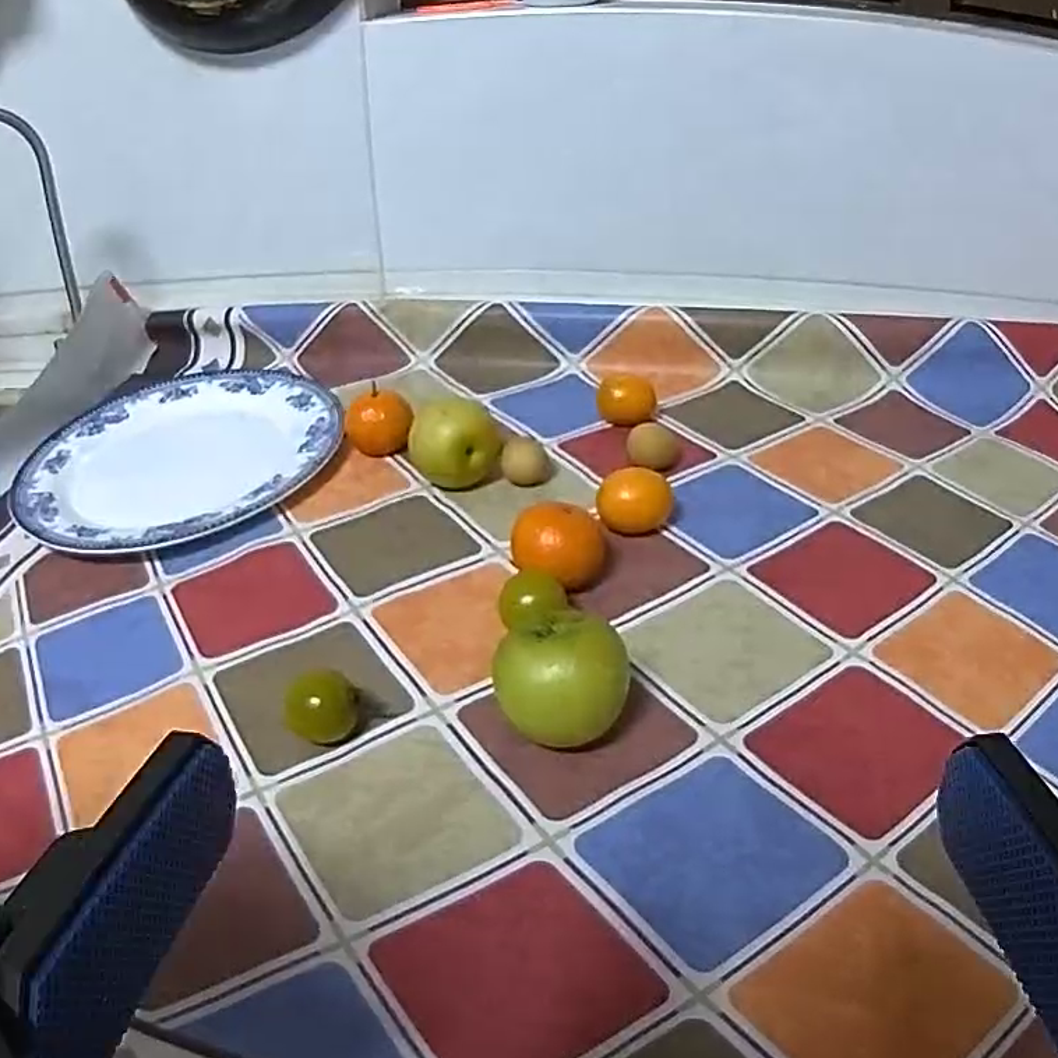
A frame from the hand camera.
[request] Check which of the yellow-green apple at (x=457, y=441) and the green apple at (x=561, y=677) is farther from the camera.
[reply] That would be the yellow-green apple.
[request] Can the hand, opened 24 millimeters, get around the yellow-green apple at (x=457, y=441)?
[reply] nope
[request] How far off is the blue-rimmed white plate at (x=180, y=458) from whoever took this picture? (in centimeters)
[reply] It's roughly 50.0 centimeters from the lens.
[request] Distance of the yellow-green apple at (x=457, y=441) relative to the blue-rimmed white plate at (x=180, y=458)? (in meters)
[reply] Best guess: 0.196 meters.
